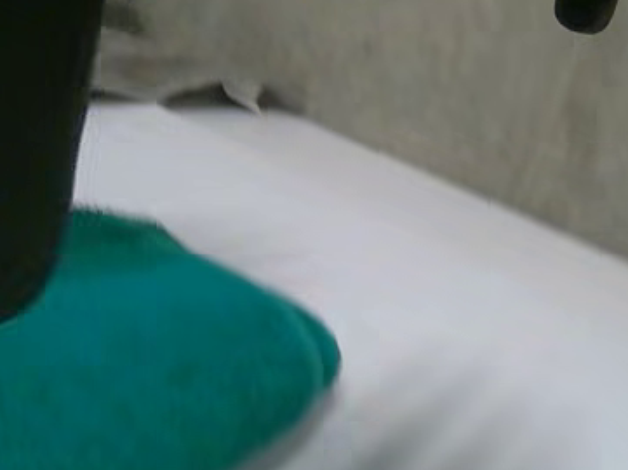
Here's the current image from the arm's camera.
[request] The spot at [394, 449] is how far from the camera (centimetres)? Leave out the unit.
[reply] 28.2
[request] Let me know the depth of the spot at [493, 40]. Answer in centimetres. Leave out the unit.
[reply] 64.2
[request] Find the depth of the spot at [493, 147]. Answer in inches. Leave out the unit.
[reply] 26.1
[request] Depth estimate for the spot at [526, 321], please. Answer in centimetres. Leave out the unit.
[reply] 42.6
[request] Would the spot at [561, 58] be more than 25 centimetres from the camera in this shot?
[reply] yes
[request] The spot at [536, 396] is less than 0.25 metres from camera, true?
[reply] no
